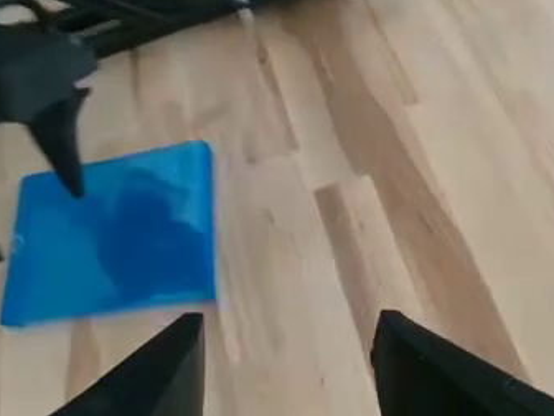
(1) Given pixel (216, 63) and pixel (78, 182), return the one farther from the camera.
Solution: Pixel (216, 63).
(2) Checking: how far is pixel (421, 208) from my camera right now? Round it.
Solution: 39 cm.
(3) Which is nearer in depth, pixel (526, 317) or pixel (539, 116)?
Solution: Pixel (526, 317).
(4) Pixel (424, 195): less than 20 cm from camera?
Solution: No.
